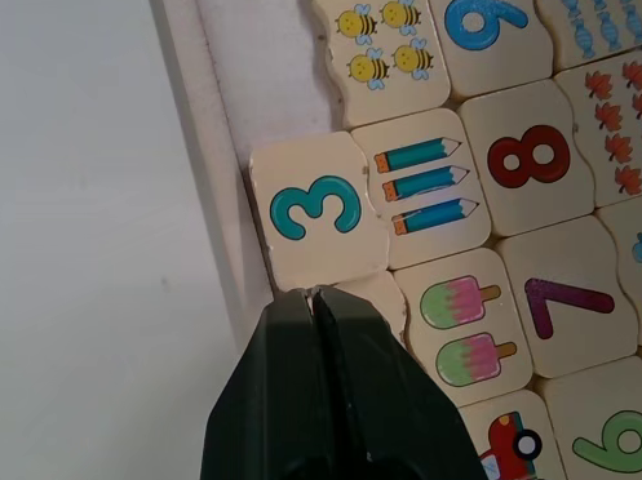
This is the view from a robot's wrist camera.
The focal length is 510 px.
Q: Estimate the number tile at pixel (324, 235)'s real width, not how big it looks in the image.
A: Approximately 2.6 cm.
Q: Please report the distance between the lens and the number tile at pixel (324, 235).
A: Approximately 12.0 cm.
